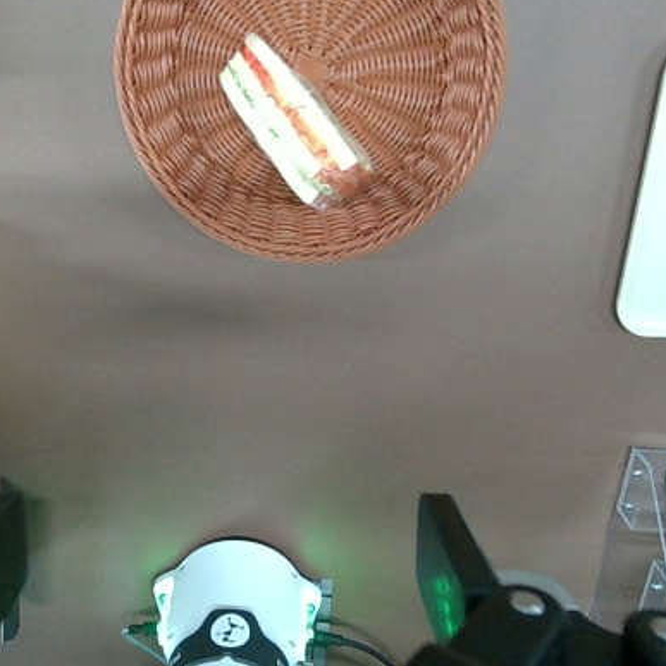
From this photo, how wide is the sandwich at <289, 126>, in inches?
About 2.2 inches
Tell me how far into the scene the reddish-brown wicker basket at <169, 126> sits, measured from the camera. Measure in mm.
About 549 millimeters
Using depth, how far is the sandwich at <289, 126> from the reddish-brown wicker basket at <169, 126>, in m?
About 0.122 meters
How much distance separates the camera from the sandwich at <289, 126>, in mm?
About 478 millimeters
